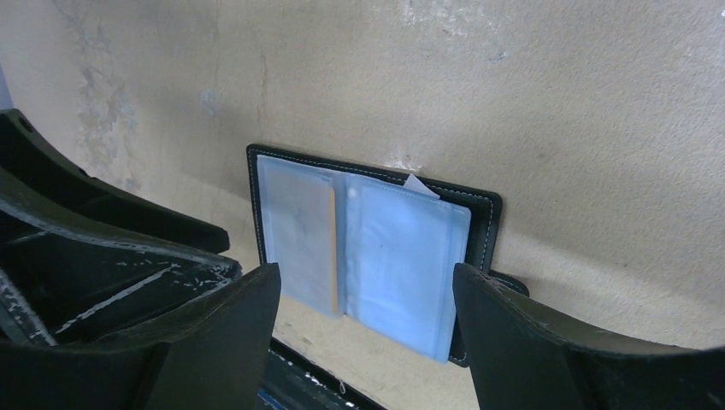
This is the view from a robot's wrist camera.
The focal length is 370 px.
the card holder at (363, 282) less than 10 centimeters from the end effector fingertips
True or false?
true
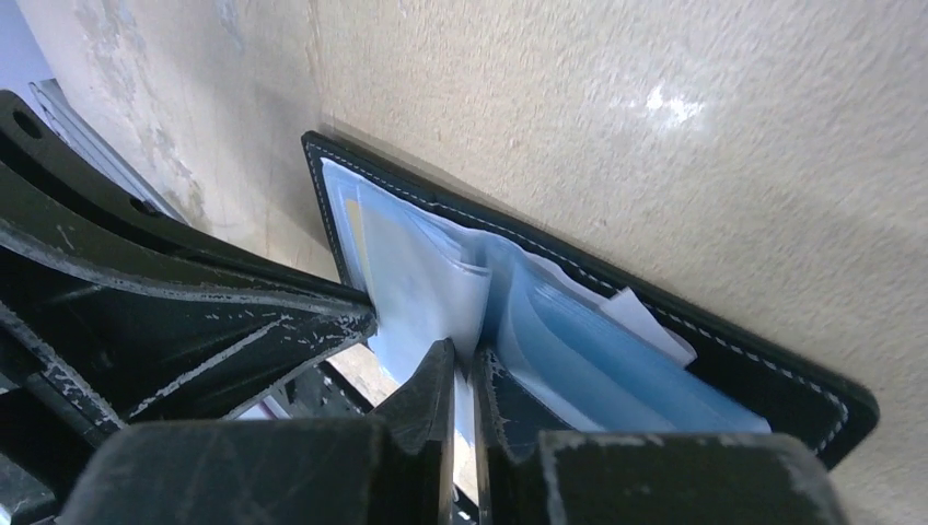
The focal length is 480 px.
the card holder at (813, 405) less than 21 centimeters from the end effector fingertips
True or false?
true
